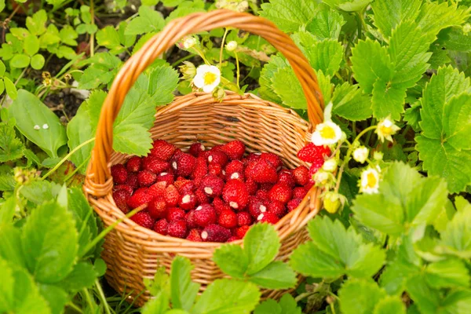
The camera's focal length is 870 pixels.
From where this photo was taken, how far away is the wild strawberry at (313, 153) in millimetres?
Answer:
574
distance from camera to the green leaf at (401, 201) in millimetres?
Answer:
514
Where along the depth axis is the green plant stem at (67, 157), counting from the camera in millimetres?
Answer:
626
